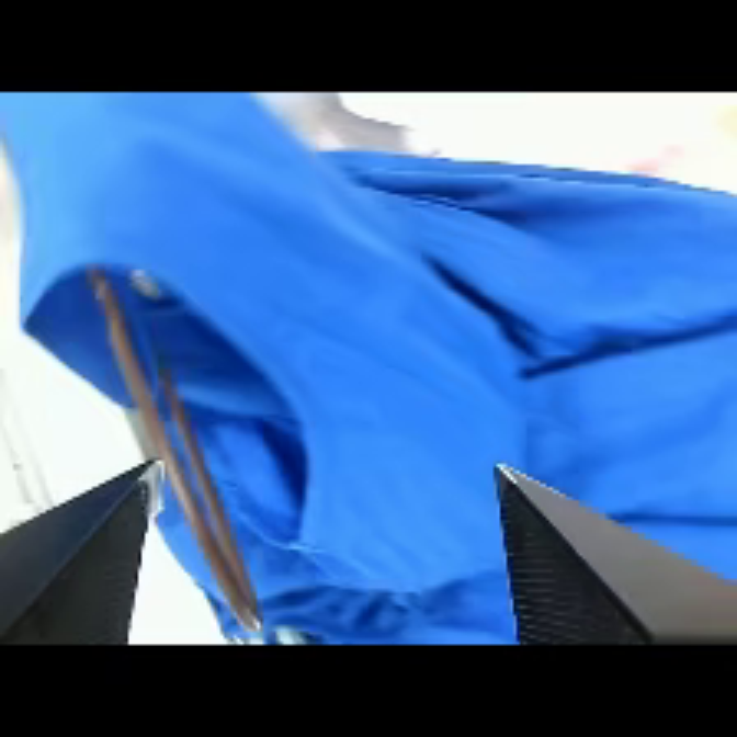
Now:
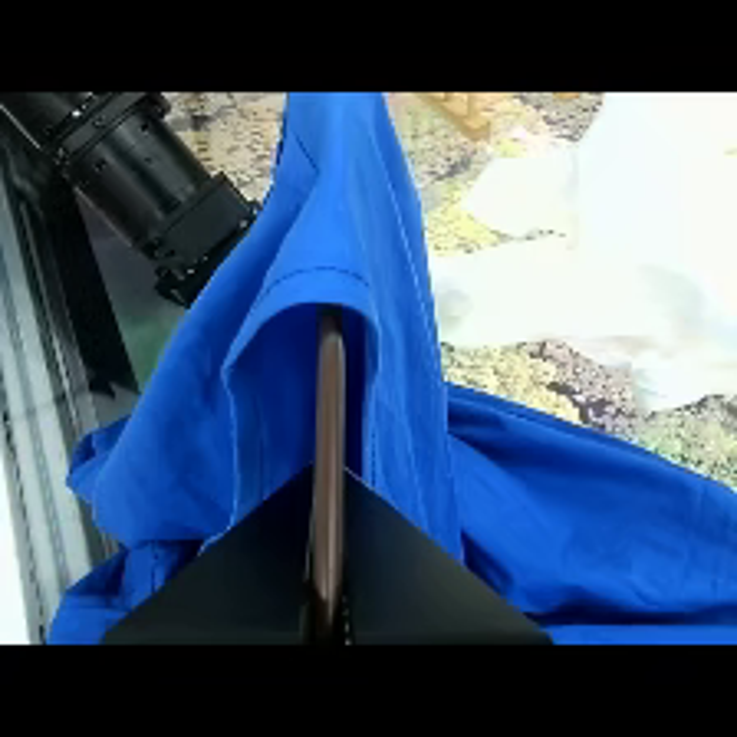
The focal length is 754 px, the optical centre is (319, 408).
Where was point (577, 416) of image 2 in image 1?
[598, 159]
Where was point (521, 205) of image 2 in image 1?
out of view
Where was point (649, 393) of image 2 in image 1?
out of view
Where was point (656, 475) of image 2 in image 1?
[673, 201]
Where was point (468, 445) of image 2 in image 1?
[489, 217]
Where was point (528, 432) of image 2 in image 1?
[543, 190]
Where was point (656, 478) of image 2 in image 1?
[673, 204]
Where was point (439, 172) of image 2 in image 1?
out of view
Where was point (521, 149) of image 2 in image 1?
out of view
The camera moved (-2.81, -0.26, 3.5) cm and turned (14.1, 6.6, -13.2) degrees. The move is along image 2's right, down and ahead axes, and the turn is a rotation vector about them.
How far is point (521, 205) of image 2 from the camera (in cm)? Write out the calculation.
Match in image 1: out of view, so can't triangulate
Depth ≈ 62.8 cm
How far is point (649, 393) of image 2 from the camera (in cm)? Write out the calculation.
Match in image 1: out of view, so can't triangulate
Depth ≈ 48.3 cm
